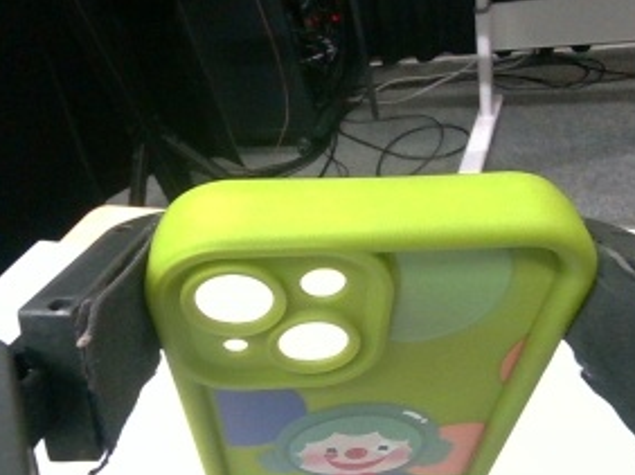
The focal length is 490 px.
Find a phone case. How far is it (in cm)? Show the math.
Location: (363, 300)
Opposite edges: (162, 337), (567, 326)
Span in the image = √((567 − 162)² + (337 − 326)²) = 405 px
Real span ≈ 6.9 cm
Depth = focal length × real span ÷ span in the image = 490 × 6.9 ÷ 405 = 8.3 cm
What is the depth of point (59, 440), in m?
0.07
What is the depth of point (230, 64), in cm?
157.7
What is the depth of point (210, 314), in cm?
7.9
